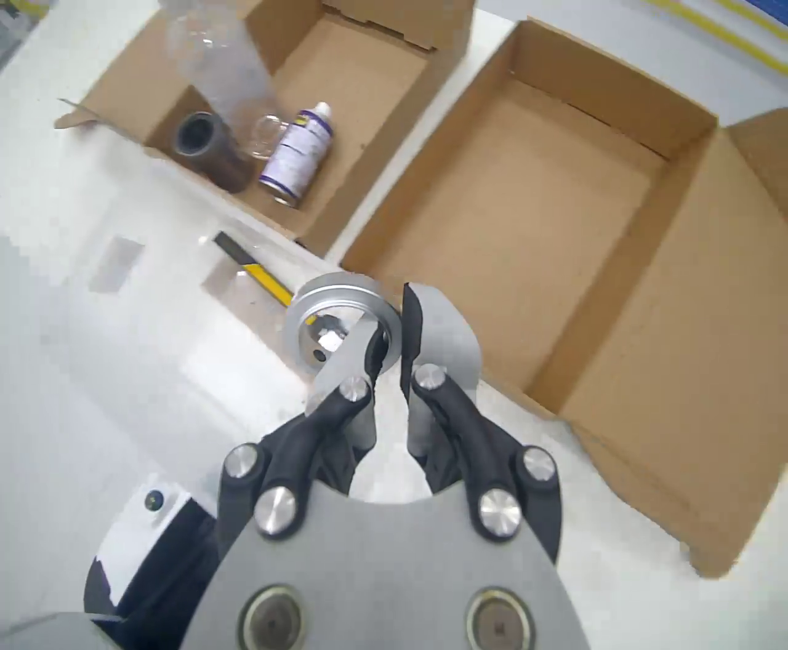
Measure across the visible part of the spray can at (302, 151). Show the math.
True span: about 4.4 cm
Edges: (281, 139), (320, 162)
Span in pixels = sqrt((320 - 281)^2 + (162 - 139)^2) = 45 px
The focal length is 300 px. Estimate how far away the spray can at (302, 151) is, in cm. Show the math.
Distance = focal length * true span / span in pixels = 300 * 4.4 / 45 = 29.3 cm
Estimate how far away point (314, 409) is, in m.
0.082
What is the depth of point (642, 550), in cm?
25.4
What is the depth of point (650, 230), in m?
0.254
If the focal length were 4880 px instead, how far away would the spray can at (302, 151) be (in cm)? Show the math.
Distance = focal length * true span / span in pixels = 4880 * 4.4 / 45 = 477.2 cm
